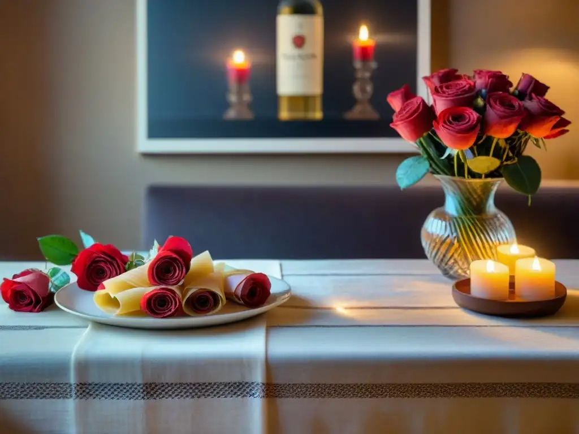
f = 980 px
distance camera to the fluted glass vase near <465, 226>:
1.4m
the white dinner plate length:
0.3m
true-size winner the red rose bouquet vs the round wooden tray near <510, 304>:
The red rose bouquet
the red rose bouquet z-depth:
1.3m
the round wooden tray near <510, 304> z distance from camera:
1.2m
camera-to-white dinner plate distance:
1.2m
